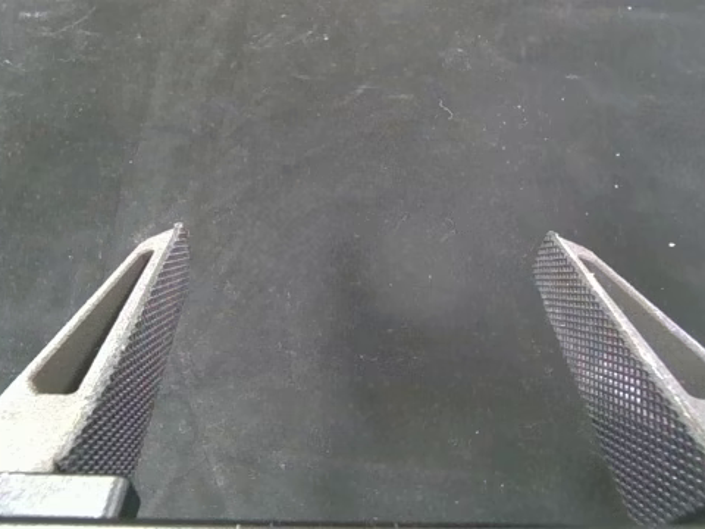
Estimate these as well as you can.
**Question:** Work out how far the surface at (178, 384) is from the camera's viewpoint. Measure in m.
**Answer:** 0.180 m

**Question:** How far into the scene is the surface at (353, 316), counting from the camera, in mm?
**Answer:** 194 mm

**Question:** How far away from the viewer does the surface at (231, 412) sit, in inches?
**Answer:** 7.0 in

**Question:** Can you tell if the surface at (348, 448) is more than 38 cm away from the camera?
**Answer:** no

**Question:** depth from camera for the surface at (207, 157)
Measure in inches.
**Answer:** 8.6 in

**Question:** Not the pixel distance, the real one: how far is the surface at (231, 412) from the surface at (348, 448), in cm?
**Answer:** 4.6 cm

